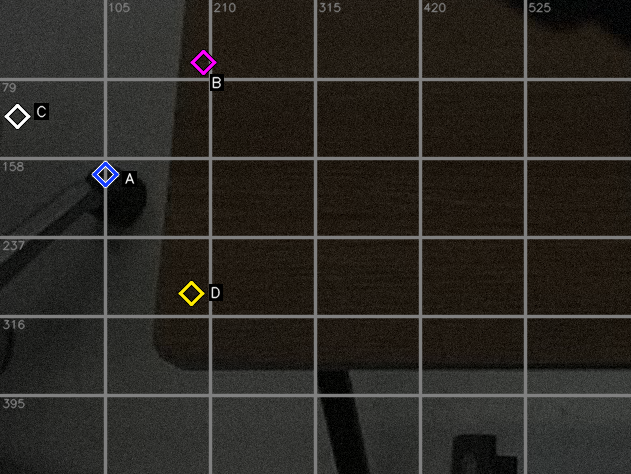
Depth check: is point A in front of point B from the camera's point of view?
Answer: no
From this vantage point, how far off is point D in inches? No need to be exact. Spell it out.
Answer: twenty-six inches
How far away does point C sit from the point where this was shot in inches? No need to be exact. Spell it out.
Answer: fifty-nine inches
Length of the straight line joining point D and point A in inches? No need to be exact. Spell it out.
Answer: twenty-nine inches
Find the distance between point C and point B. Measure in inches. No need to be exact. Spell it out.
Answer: thirty-three inches
